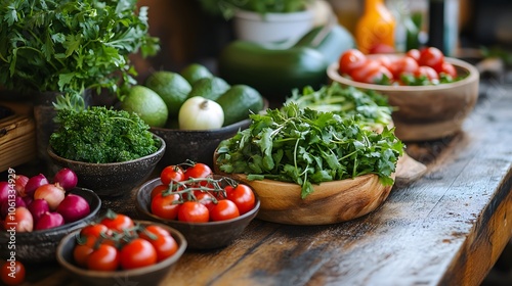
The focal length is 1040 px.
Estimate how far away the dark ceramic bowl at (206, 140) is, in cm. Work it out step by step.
Opposite edges: (151, 130), (249, 121)
Physical size ≈ 14.2 cm
Size in the image = sqrt((249 - 151)^2 + (130 - 121)^2) = 98 px
Distance = focal length * physical size / size in the image = 1040 * 14.2 / 98 = 150.7 cm
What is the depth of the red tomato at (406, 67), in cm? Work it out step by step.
Opposite edges: (391, 72), (416, 62)
Physical size ≈ 4.8 cm
Size in the image = sqrt((416 - 391)^2 + (72 - 62)^2) = 27 px
Distance = focal length * physical size / size in the image = 1040 * 4.8 / 27 = 184.9 cm
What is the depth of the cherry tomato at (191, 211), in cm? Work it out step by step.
Opposite edges: (177, 212), (209, 212)
Physical size ≈ 3.8 cm
Size in the image = 209 - 177 = 32 px
Distance = focal length * physical size / size in the image = 1040 * 3.8 / 32 = 123.5 cm
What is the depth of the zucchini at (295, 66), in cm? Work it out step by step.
Opposite edges: (219, 68), (355, 46)
Physical size ≈ 25.2 cm
Size in the image = sqrt((355 - 219)^2 + (68 - 46)^2) = 138 px
Distance = focal length * physical size / size in the image = 1040 * 25.2 / 138 = 189.9 cm
